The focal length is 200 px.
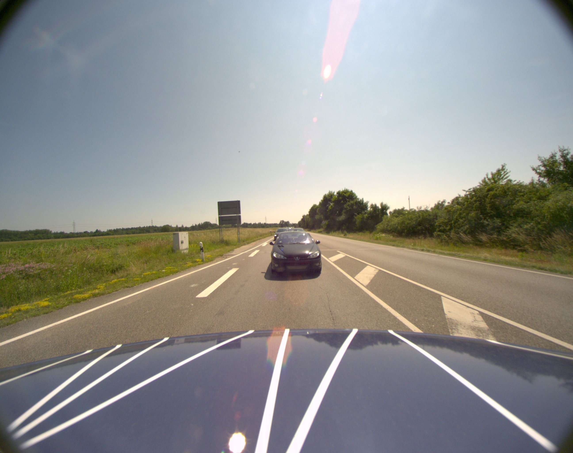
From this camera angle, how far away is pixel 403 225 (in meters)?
20.5

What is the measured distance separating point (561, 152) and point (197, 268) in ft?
76.9

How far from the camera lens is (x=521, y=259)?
8401 millimetres

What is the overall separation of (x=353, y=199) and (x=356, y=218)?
39.9ft

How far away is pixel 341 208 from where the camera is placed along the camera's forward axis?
150 ft

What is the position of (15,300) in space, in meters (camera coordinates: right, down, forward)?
(-7.02, 1.84, 5.19)

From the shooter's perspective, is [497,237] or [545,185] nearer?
[497,237]

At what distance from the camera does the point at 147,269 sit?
8801mm

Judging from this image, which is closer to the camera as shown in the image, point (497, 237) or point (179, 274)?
point (179, 274)

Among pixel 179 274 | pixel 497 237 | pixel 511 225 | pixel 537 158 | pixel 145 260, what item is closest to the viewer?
pixel 179 274

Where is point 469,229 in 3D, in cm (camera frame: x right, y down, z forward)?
(1213, 7, 1345)

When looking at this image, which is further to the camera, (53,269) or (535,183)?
(535,183)

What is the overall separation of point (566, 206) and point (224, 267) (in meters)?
16.3

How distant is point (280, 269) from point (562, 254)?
1238cm

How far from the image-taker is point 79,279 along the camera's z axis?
21.9 ft

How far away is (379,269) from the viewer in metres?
7.56

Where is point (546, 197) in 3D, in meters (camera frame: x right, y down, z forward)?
(16.01, -1.94, 12.43)

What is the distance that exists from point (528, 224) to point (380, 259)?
8.56 m

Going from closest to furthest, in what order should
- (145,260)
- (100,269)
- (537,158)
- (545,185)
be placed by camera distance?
(100,269) → (145,260) → (545,185) → (537,158)

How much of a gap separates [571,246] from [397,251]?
7.00 meters

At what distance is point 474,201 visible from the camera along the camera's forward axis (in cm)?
1405

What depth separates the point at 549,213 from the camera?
9.85 m

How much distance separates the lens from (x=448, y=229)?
14793 mm
